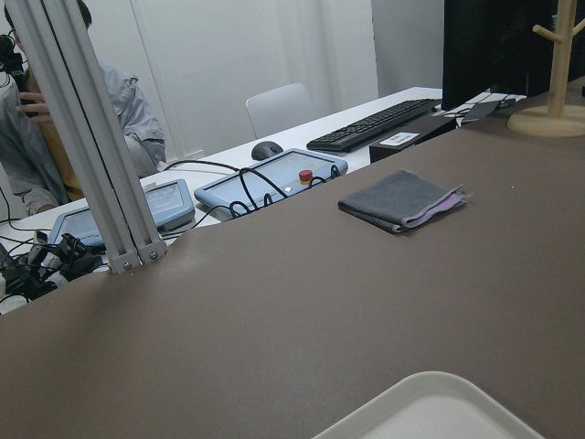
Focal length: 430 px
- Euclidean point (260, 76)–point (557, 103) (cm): 216.8
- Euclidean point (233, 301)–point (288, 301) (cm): 5.9
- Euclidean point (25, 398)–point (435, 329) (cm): 35.7
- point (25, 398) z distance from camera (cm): 36.6
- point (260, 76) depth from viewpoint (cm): 265.1
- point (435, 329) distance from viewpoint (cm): 35.8
